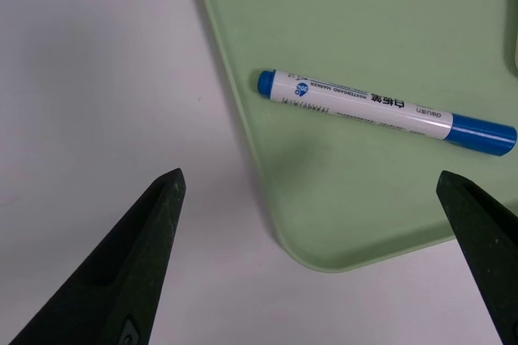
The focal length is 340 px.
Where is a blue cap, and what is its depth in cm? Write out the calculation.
Location: (484, 136)
Edges: (451, 129), (515, 143)
Size in the image = √((515 − 451)² + (143 − 129)²) = 66 px
Actual size ≈ 3.8 cm
Depth = focal length × actual size / size in the image = 340 × 3.8 / 66 = 19.6 cm
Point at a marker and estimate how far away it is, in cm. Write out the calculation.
Location: (290, 88)
Edges: (258, 81), (514, 143)
Size in the image = √((514 − 258)² + (143 − 81)²) = 263 px
Actual size ≈ 14.5 cm
Depth = focal length × actual size / size in the image = 340 × 14.5 / 263 = 18.7 cm
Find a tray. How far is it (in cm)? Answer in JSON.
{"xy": [348, 172], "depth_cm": 20.1}
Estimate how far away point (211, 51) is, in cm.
19.1
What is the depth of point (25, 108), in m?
0.192
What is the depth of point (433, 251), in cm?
21.2
